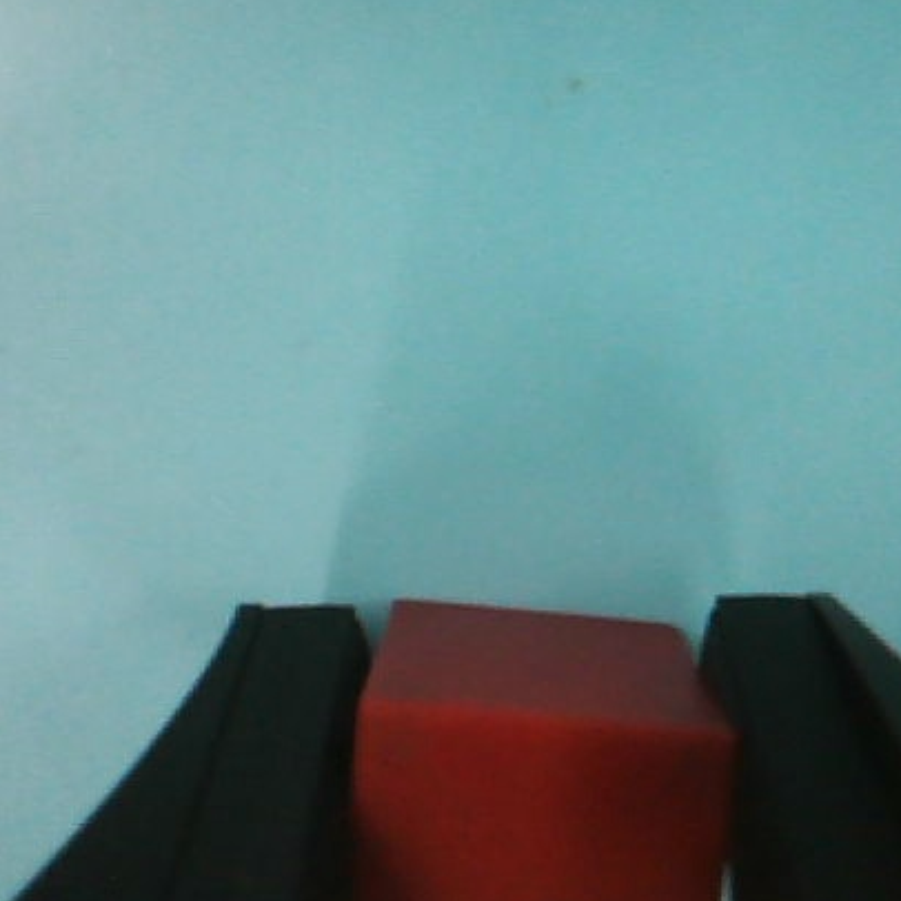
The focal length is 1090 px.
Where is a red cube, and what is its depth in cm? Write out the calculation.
Location: (542, 757)
Edges: (353, 774), (731, 774)
Size in pixels = 731 - 353 = 378 px
True size: about 3.4 cm
Depth = focal length * true size / size in pixels = 1090 * 3.4 / 378 = 9.8 cm
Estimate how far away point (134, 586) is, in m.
0.14
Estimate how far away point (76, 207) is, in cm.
13.7
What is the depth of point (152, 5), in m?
0.14
